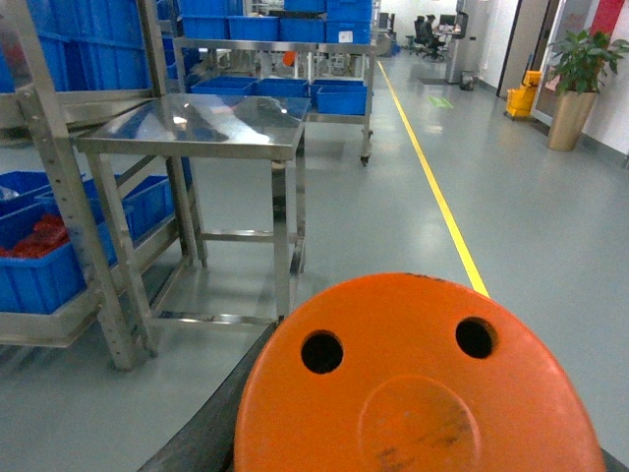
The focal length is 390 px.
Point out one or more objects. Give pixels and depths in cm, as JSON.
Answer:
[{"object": "orange cap", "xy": [418, 378], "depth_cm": 7.3}]

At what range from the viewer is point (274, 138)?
101.1 cm

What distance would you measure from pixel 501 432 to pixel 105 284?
4.120ft

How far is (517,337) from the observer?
7.7 cm

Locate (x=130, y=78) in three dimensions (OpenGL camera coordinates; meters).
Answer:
(-0.669, 0.584, -1.369)

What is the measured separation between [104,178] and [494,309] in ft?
3.733

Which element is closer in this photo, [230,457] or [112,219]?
[230,457]

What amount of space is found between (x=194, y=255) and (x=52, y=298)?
2.677 feet

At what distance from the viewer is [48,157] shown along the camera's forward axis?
91.7cm

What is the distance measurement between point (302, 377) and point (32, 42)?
105.7 centimetres

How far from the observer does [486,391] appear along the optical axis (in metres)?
0.072

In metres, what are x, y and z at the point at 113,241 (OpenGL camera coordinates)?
(-0.594, 0.012, -1.122)

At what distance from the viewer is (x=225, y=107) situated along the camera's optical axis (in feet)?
4.315

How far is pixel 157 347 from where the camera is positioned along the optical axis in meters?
1.420

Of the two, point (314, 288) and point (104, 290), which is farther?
point (314, 288)

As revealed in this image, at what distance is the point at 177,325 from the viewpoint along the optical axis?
1.288 meters

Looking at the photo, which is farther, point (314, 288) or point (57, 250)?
point (314, 288)

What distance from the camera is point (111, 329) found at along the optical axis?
3.978 feet
